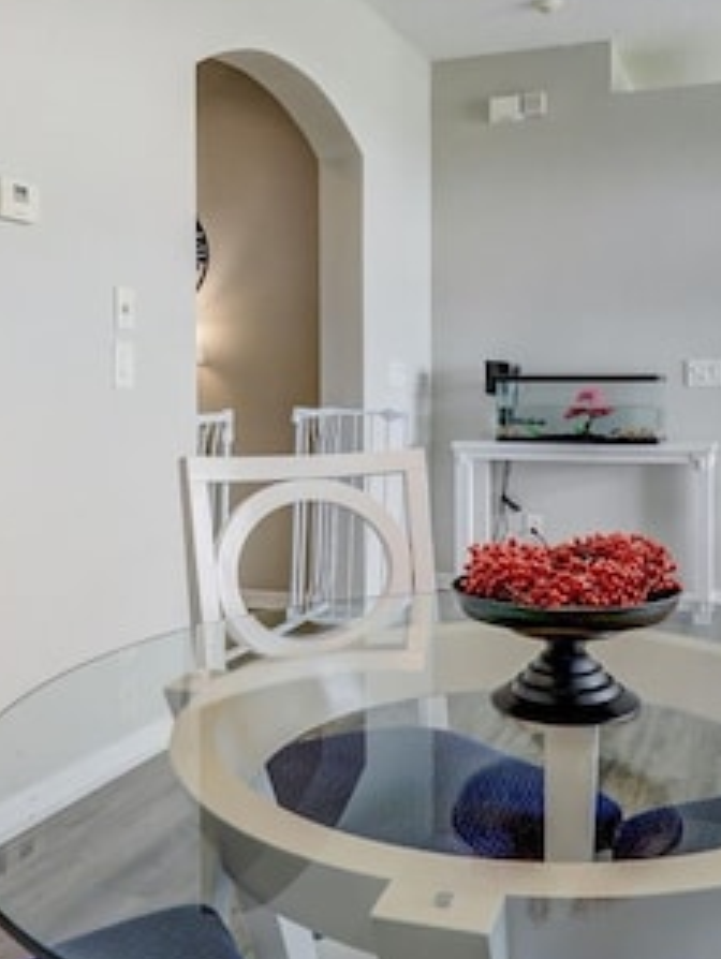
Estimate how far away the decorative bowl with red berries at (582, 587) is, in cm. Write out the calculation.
Opposite edges: (453, 589), (681, 576)
Physical size ≈ 25.8 cm
Size in the image = sqrt((681 - 453)^2 + (589 - 576)^2) = 228 px
Focal length ≈ 910 px
Distance = focal length * physical size / size in the image = 910 * 25.8 / 228 = 103.0 cm
